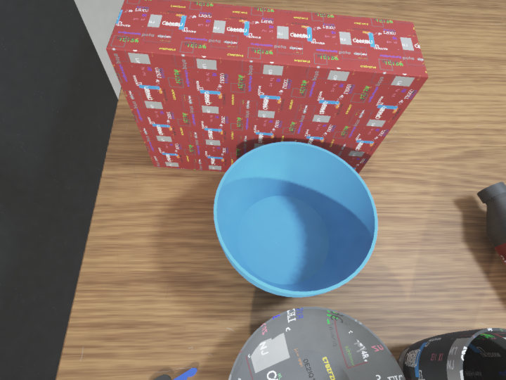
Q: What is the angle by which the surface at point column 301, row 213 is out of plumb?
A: 90 degrees
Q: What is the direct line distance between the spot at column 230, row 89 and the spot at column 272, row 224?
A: 6.6 in
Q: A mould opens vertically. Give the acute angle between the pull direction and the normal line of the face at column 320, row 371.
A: 0 degrees
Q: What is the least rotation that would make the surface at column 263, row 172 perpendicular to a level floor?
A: 15 degrees
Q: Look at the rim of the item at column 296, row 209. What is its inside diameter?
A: 5.9 in
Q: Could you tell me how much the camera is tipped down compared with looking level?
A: 63 degrees
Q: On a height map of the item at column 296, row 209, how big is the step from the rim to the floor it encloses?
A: 3.2 in
